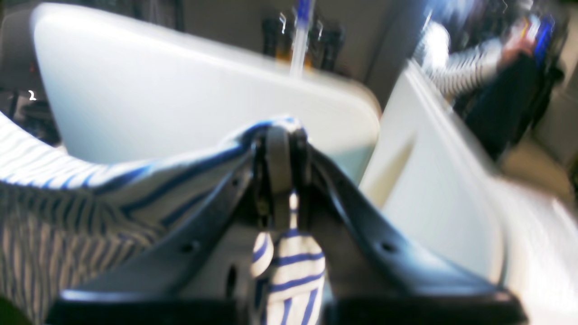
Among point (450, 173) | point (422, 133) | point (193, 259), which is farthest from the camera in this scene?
point (422, 133)

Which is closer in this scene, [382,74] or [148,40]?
[148,40]

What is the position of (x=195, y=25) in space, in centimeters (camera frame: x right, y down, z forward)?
(-50.1, -72.9, 131.1)

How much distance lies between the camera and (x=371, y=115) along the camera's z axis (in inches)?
16.72

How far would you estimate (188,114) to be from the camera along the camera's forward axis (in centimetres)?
51.0

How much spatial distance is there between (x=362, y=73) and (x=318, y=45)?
0.915ft

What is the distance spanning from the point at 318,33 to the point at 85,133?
34.92 inches

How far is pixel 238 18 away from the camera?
1.26 m

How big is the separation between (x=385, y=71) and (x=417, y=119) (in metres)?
0.81

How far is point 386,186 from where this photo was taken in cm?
52.0

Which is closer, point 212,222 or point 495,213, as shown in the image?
point 212,222

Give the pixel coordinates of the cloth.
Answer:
[67, 180]

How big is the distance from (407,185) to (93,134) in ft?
2.32

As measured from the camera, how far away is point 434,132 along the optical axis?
40.2 cm

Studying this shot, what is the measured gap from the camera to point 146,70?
1.594 feet

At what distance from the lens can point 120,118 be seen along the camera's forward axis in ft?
1.81

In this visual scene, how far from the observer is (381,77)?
118.7 centimetres

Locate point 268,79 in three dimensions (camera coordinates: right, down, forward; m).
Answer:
(-0.039, -0.150, 0.446)
